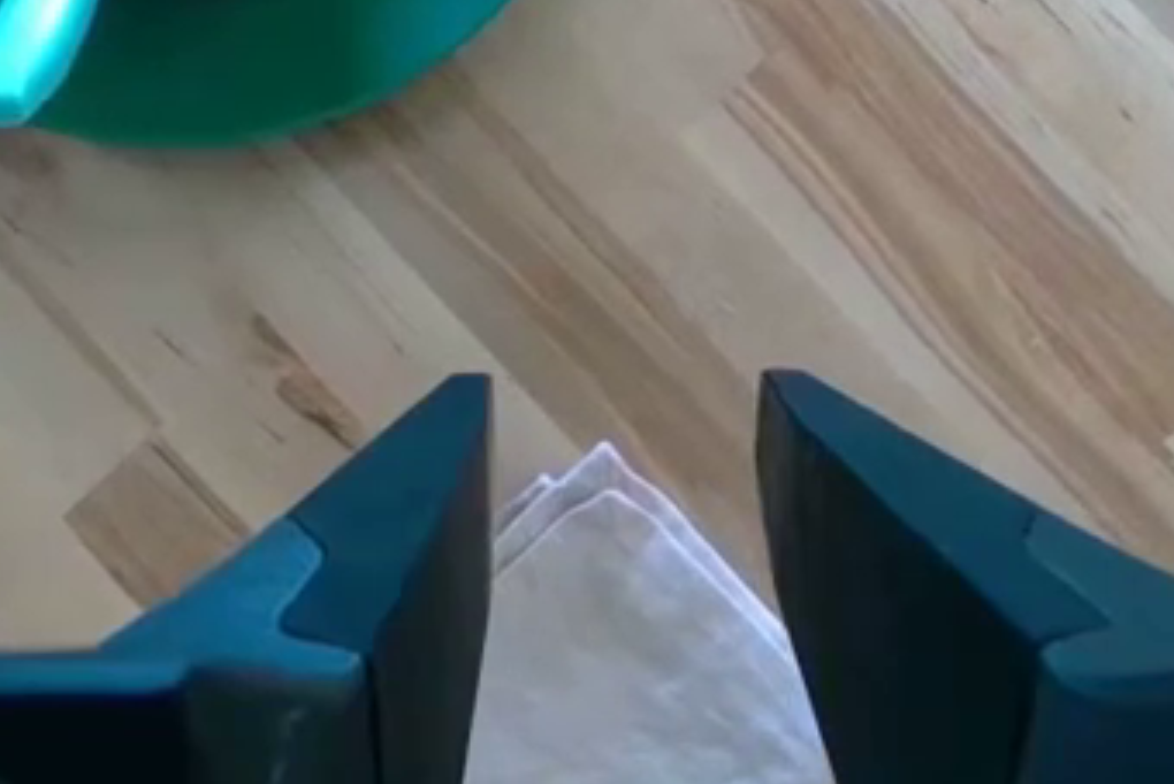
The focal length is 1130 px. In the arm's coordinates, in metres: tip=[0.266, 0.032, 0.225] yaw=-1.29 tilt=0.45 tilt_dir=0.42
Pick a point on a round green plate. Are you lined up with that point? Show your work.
Round green plate: pixel (239, 50)
Spot straight below the gripper: (621, 357)
Gap right in the picture ≈ -0.118 m
Gap up in the picture ≈ 0.095 m
Picture right, in the arm's axes = (cos(yaw), sin(yaw)) = (cos(-1.29), sin(-1.29)) = (0.277, -0.961)
Picture up, in the arm's axes = (-sin(yaw), cos(yaw)) = (0.961, 0.277)
Move = gap right × picture right + gap up × picture up = -0.118 × (0.277, -0.961) + 0.095 × (0.961, 0.277) = (0.059, 0.140) m
New position = tip + move = (0.266, 0.032) + (0.059, 0.140) = (0.325, 0.172) m
Distance to move = √(0.059² + 0.140²) = 0.152 m
Lined up (within 0.02 m)? 0.152 ≥ 0.02, so no
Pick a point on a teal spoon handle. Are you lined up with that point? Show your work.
Teal spoon handle: pixel (8, 74)
Spot straight below the gripper: (621, 357)
Gap right in the picture ≈ -0.131 m
Gap up in the picture ≈ 0.062 m
Picture right, in the arm's axes = (cos(yaw), sin(yaw)) = (cos(-1.29), sin(-1.29)) = (0.277, -0.961)
Picture up, in the arm's axes = (-sin(yaw), cos(yaw)) = (0.961, 0.277)
Move = gap right × picture right + gap up × picture up = -0.131 × (0.277, -0.961) + 0.062 × (0.961, 0.277) = (0.023, 0.143) m
New position = tip + move = (0.266, 0.032) + (0.023, 0.143) = (0.289, 0.175) m
Distance to move = √(0.023² + 0.143²) = 0.145 m
Lined up (within 0.02 m)? 0.145 ≥ 0.02, so no
